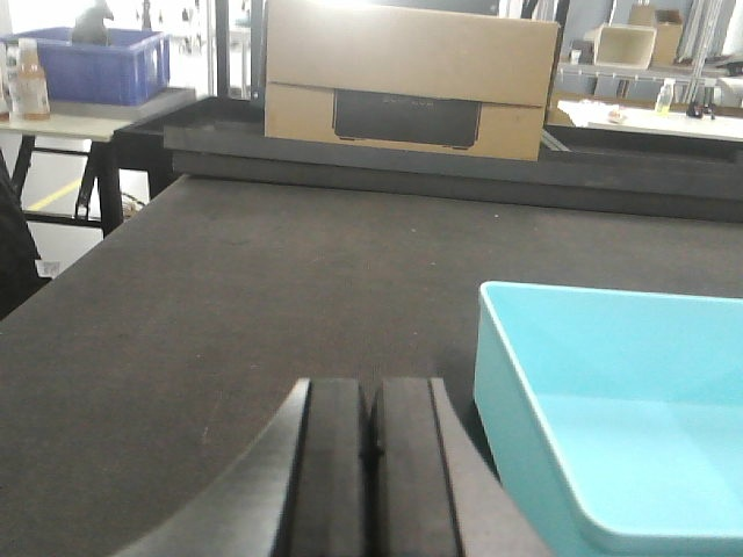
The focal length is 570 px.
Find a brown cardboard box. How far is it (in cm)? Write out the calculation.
Position in the image: (406, 76)
Endpoints: (266, 65), (546, 92)
Apparent size = sqrt((546 - 266)^2 + (92 - 65)^2) = 281 px
Physical size: about 46.1 cm
Depth = focal length * physical size / apparent size = 570 * 46.1 / 281 = 93.5 cm
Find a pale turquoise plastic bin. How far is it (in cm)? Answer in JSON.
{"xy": [615, 406], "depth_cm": 49.0}
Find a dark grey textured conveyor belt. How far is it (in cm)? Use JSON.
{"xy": [268, 280], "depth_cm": 66.0}
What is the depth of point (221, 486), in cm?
8.1
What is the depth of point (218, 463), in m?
0.399
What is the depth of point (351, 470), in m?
0.087
